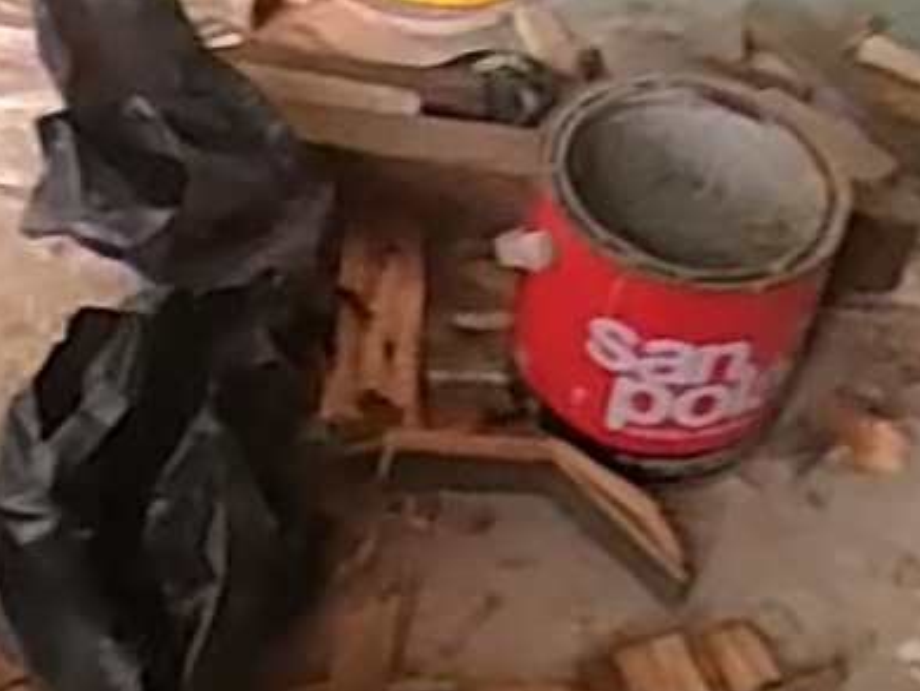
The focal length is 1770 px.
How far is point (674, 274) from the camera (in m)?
0.854
